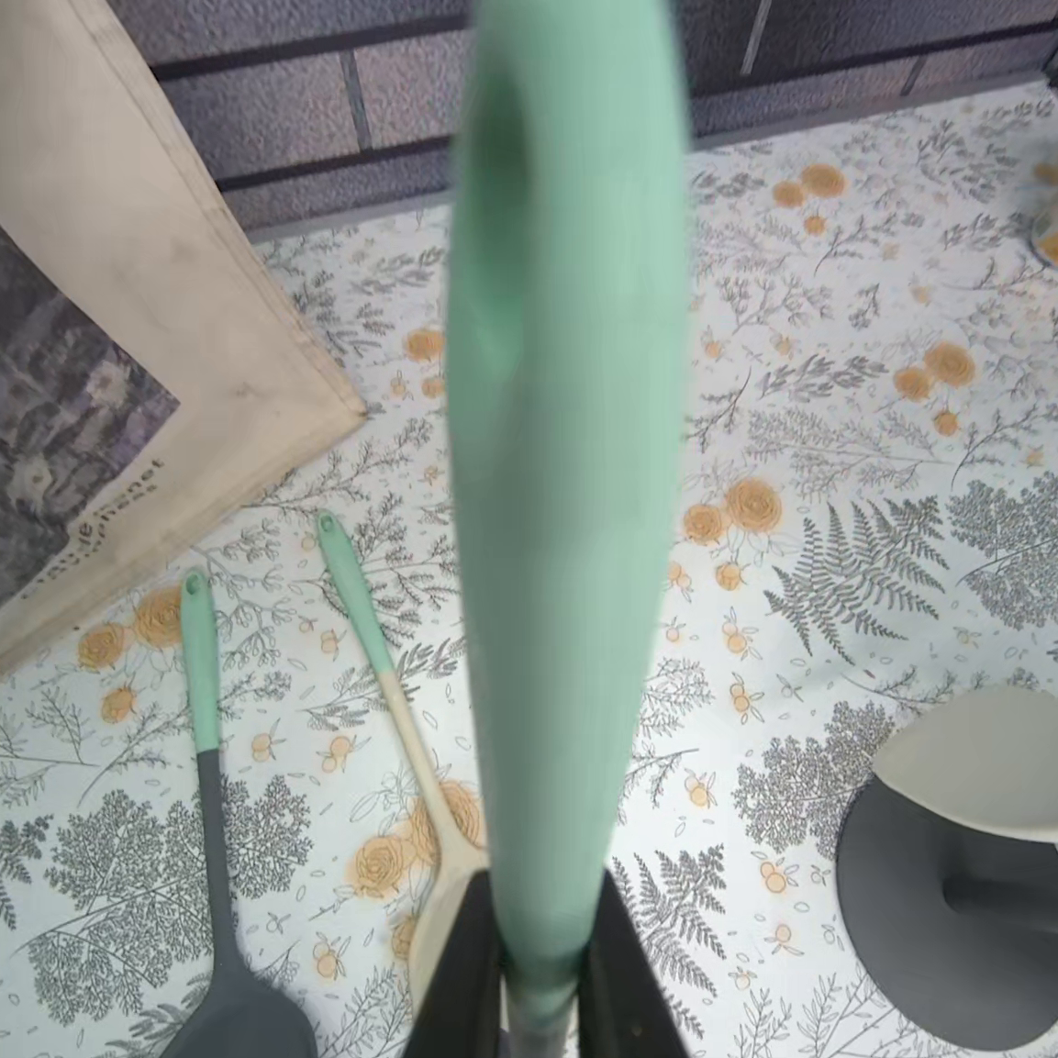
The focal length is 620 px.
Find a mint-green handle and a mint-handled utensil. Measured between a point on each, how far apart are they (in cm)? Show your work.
Mint-green handle: at (335, 544), depth ≈ 41.4 cm
Mint-handled utensil: at (243, 1045), depth ≈ 31.1 cm
Difference in the image plane ≈ 23.7 cm
Depth difference = 41.4 − 31.1 = 10.3 cm
Distance = √(difference in the image plane² + depth difference²) = √(23.7² + 10.3²) = 25.8 cm
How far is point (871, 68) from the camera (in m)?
0.61
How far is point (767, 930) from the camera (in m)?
0.35
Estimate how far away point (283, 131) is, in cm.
49.1
